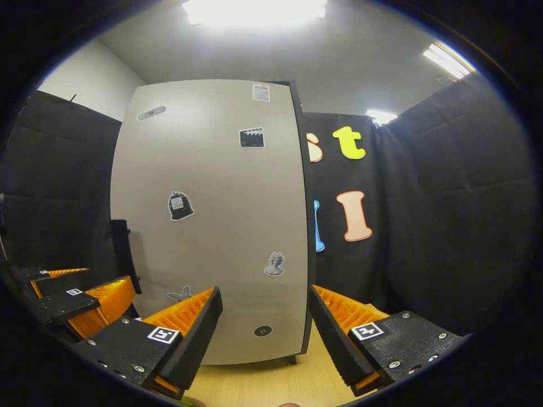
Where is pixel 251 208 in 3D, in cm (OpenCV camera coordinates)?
(-3.0, 1.0, 28.2)

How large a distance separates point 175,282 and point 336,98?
1.697m

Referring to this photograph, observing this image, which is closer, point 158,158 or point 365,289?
point 158,158

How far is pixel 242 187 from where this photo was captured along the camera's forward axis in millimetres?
279

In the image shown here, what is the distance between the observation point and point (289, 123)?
1.051 feet

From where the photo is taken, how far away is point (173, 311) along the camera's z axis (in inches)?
3.40

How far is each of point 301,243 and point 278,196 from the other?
3.96 inches

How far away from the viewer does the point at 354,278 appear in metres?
0.795

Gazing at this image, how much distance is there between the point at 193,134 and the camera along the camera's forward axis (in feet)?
0.850

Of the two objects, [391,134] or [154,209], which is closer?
[154,209]

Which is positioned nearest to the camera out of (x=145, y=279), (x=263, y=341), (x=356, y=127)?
(x=145, y=279)

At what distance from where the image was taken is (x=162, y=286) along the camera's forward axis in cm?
21.7

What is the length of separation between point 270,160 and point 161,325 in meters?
0.292

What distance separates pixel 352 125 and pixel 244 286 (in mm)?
1283

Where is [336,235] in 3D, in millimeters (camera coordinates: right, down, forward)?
(337, 184, 873)

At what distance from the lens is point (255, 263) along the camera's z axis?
27.6 cm

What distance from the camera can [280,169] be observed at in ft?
1.000

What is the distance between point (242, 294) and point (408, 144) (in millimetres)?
1138

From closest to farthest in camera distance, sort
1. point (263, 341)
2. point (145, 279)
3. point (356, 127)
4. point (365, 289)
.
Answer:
1. point (145, 279)
2. point (263, 341)
3. point (365, 289)
4. point (356, 127)

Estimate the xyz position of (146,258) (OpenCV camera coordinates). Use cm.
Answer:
(-18.9, 9.4, 21.4)

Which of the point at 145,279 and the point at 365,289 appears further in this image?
the point at 365,289

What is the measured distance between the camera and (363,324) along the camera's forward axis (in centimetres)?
7.3

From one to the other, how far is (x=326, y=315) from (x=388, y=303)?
1.034 meters
